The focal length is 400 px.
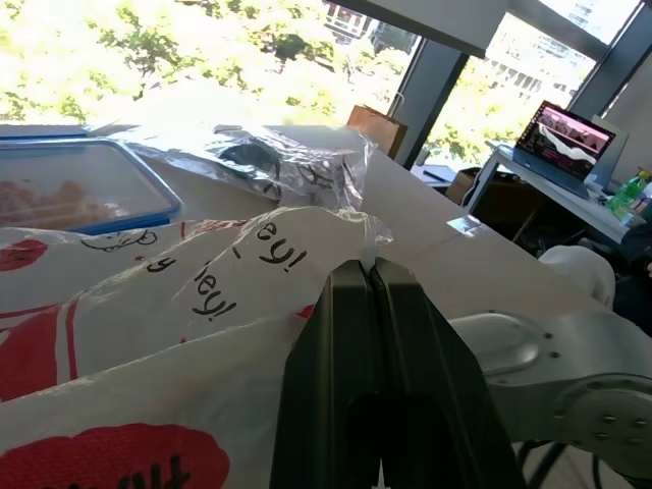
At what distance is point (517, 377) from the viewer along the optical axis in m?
0.207

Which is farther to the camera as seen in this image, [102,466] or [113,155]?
[113,155]

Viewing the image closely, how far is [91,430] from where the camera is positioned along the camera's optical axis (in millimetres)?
80

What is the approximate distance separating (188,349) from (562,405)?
198 millimetres

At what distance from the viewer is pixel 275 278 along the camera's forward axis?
0.113 m

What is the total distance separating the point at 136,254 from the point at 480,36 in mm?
1185

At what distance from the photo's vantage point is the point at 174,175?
481mm

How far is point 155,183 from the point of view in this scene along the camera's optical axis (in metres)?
0.354

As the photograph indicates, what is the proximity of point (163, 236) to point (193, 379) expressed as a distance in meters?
0.083

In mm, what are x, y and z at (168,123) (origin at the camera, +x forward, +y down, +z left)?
(559, -171, 218)

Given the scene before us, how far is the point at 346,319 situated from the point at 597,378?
186 millimetres

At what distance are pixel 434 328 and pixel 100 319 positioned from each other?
0.323ft

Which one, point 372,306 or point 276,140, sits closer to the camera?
point 372,306

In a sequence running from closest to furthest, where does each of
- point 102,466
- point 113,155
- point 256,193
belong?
point 102,466 → point 113,155 → point 256,193

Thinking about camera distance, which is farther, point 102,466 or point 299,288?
point 299,288

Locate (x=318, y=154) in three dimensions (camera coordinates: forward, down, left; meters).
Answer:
(0.597, -0.136, 0.009)

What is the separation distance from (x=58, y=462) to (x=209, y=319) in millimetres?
47

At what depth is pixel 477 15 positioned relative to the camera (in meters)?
1.058

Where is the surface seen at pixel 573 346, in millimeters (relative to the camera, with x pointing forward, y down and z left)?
(211, 54, -133)

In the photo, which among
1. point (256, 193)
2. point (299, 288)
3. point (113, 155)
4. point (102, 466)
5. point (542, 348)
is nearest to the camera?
point (102, 466)

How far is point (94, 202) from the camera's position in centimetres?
30.5

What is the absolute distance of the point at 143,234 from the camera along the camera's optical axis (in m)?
0.158

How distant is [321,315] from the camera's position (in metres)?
0.074
